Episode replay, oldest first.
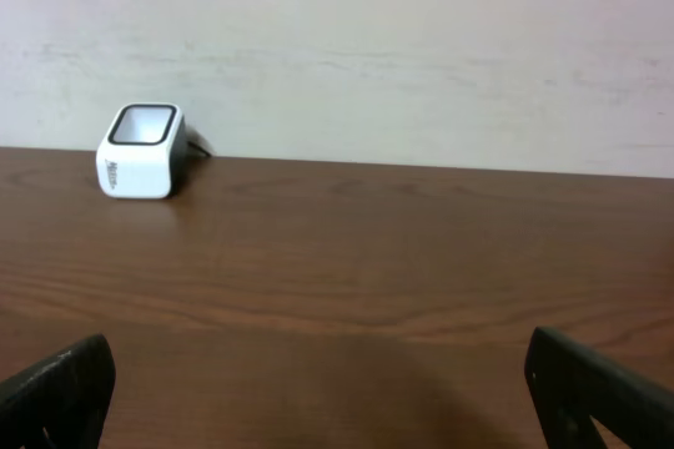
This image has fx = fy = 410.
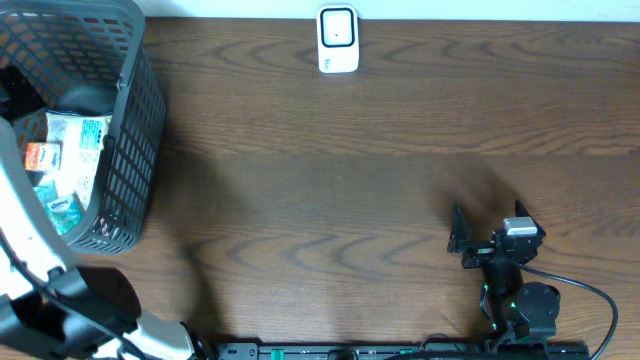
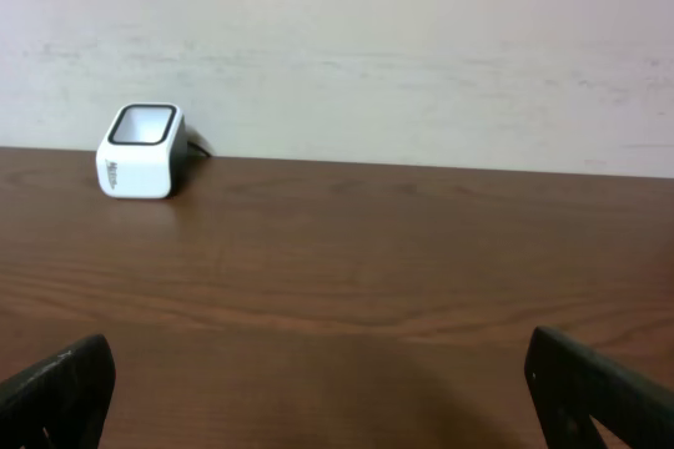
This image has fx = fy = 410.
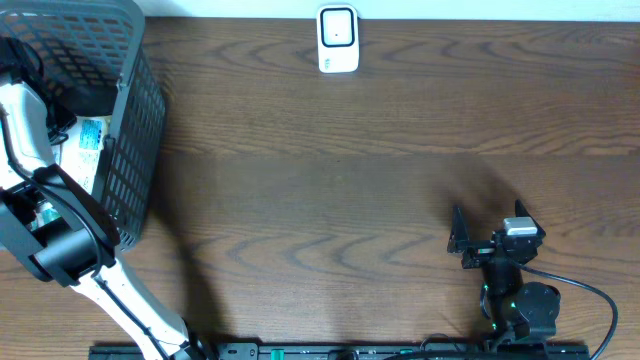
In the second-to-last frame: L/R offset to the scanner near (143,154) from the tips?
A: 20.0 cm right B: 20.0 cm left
B
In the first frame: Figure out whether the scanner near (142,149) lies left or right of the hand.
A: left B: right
A
